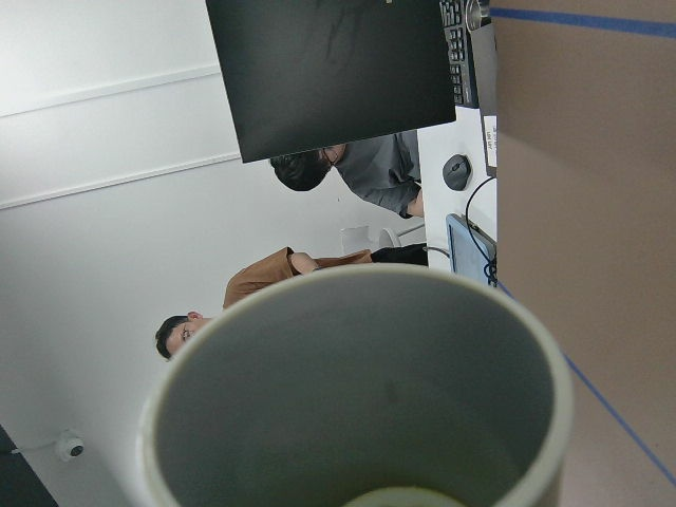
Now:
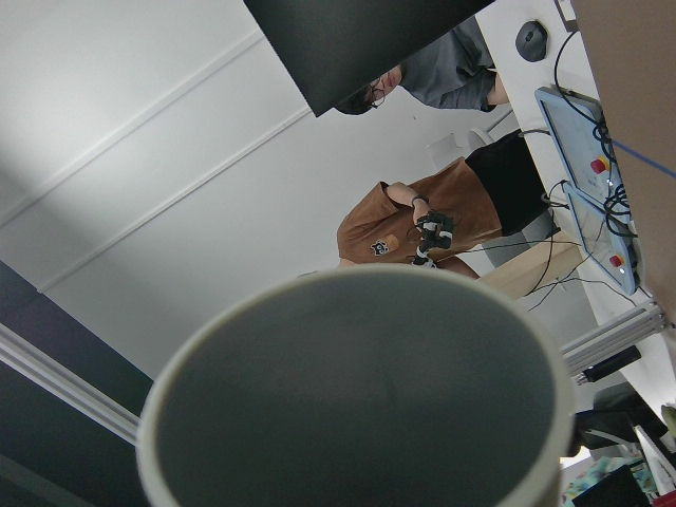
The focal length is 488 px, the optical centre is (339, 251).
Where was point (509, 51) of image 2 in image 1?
[436, 173]
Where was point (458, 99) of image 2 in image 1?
[382, 198]
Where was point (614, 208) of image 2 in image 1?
hidden
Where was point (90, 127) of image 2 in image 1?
[8, 84]
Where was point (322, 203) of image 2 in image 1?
[224, 247]
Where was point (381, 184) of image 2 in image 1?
[288, 249]
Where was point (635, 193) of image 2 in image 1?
hidden
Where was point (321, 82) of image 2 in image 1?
[259, 133]
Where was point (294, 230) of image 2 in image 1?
[186, 263]
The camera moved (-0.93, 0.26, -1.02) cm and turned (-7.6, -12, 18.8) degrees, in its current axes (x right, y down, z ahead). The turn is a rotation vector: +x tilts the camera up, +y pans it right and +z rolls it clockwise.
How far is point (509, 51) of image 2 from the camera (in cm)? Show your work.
In image 1: (436, 173)
Lens distortion: small
Corrected for the turn = (436, 173) rotated by (7.6, 12, -18.8) degrees = (507, 51)
Parallax in x = 507 − 509 = -2 px, too small to triangulate
Depth ≈ 118.2 cm
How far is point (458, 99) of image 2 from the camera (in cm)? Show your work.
In image 1: (382, 198)
Lens distortion: small
Corrected for the turn = (382, 198) rotated by (7.6, 12, -18.8) degrees = (457, 100)
Parallax in x = 457 − 458 = -1 px, too small to triangulate
Depth ≈ 166.7 cm
